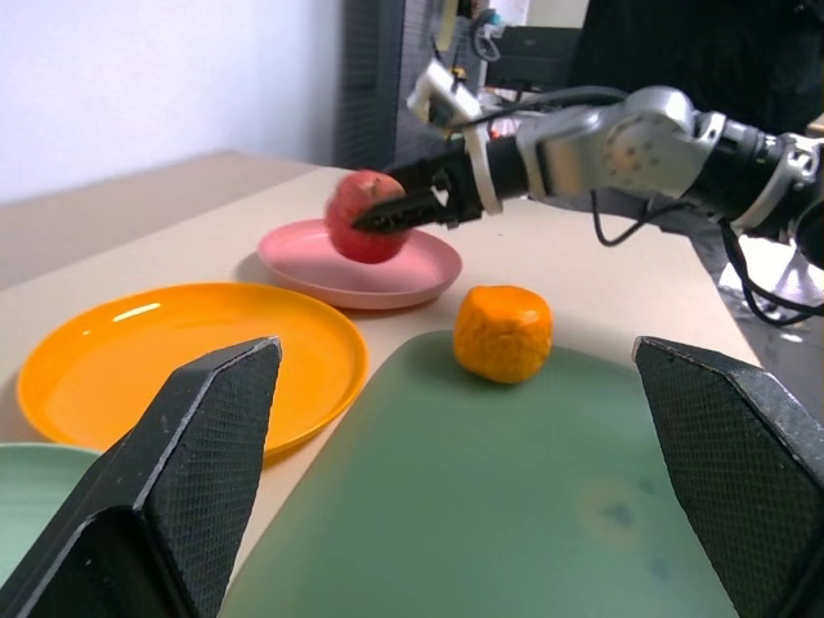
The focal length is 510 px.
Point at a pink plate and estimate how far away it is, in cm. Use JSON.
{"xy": [299, 251], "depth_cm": 50.2}
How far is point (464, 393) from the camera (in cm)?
32.8
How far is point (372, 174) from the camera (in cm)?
39.8
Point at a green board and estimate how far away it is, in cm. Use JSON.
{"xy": [461, 496], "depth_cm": 25.5}
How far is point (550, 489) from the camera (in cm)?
26.3
